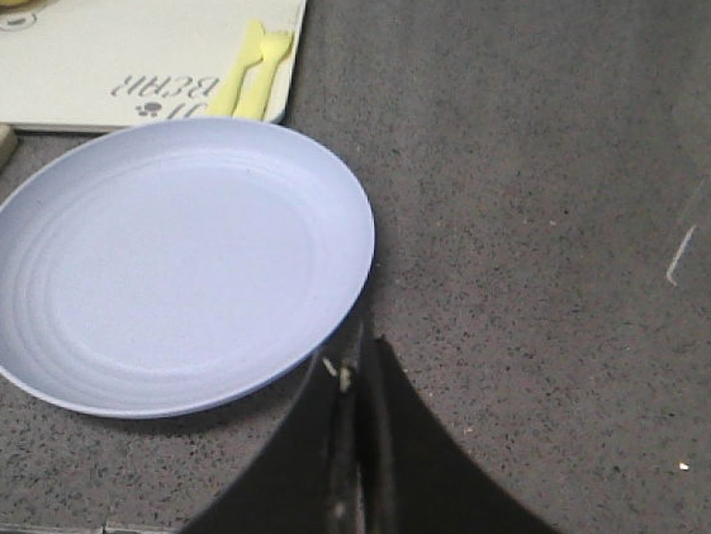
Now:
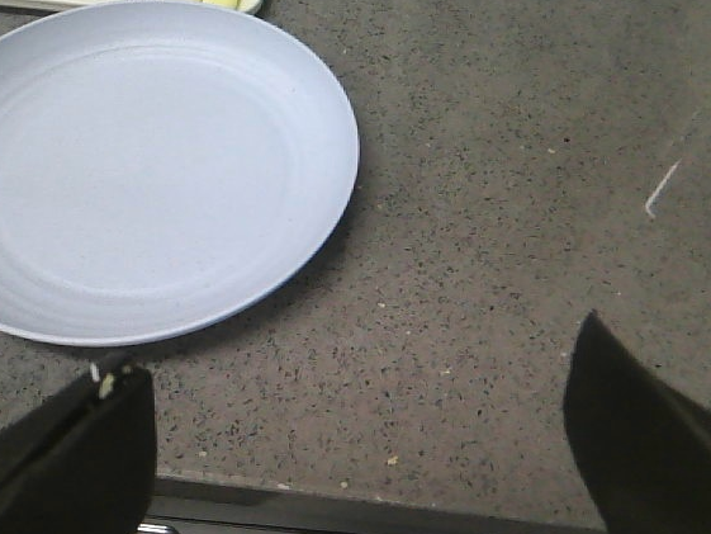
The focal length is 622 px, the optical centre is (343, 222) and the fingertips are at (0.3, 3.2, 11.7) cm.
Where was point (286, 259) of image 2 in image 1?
[313, 333]
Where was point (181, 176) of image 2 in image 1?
[218, 266]
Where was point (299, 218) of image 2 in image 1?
[324, 296]
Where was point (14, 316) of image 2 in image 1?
[74, 396]
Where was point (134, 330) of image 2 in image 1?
[181, 402]
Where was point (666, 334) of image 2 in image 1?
[676, 384]
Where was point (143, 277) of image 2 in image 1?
[187, 355]
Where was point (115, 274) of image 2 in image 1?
[162, 354]
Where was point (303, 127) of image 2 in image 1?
[324, 216]
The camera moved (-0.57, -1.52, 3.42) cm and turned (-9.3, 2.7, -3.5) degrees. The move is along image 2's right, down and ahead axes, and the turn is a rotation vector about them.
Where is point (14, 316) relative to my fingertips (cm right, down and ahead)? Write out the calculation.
Same point in image 1: (74, 396)
Lens distortion: small
Without the rotation = (74, 396) rotated by (9.3, -2.7, 3.5) degrees = (40, 276)
Parallax in y = 276 − 316 = -40 px
Pixels from centre = 276 − 222 = 54 px
Depth = (focal length × move down − pixels from centre × move ahead) / parallax = (622 × (-1.52) − 54 × 3.42) / (-40) = (-945.44 − 184.68) / (-40) = -1130.12 / (-40) = 28.3 cm
Right of the camera ≈ -14.8 cm
Down from the camera ≈ 4.2 cm
From the fingertips = (right, down, depth) − fingertips = (-14.8, 4.2, 28.3) − (0.3, 3.2, 11.7) = (-15.1, 1.0, 16.6) cm
Between the fingers? no
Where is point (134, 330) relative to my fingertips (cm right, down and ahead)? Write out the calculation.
Same point in image 1: (181, 402)
Lens distortion: small
Without the rotation = (181, 402) rotated by (9.3, -2.7, 3.5) degrees = (147, 288)
Parallax in y = 288 − 330 = -42 px
Pixels from centre = 288 − 222 = 66 px
Depth = (focal length × move down − pixels from centre × move ahead) / parallax = (622 × (-1.52) − 66 × 3.42) / (-42) = (-945.44 − 225.72) / (-42) = -1171.16 / (-42) = 27.9 cm
Right of the camera = (x − centre x) × depth / focal length = (134 − 343) × 27.9 / 622 = -9.4 cm
Down from the camera = (y − centre y) × depth / focal length = (330 − 222) × 27.9 / 622 = 4.8 cm
From the fingertips = (right, down, depth) − fingertips = (-9.4, 4.8, 27.9) − (0.3, 3.2, 11.7) = (-9.7, 1.6, 16.2) cm
Between the fingers? no
